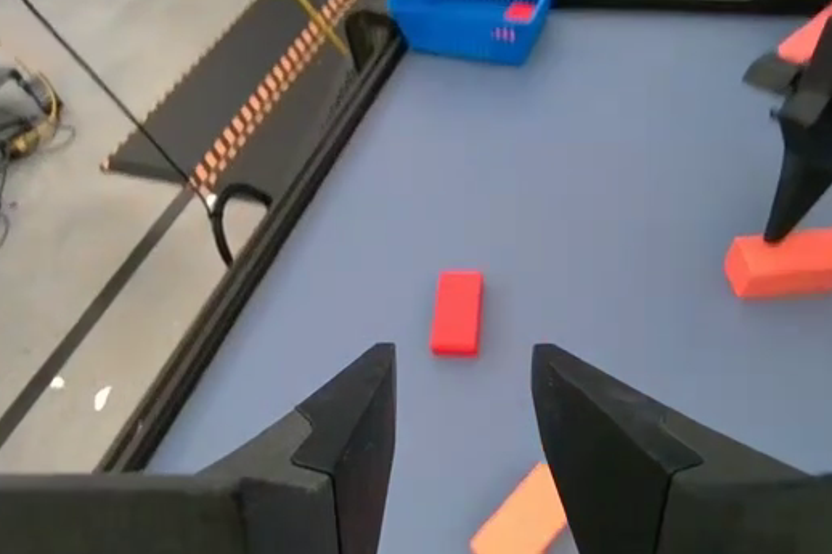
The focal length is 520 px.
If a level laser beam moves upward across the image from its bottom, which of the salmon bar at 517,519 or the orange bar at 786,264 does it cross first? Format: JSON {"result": "the salmon bar"}
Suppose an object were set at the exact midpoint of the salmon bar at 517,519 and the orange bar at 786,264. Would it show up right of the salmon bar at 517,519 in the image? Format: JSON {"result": "yes"}
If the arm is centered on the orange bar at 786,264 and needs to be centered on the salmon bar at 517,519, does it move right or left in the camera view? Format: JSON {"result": "left"}
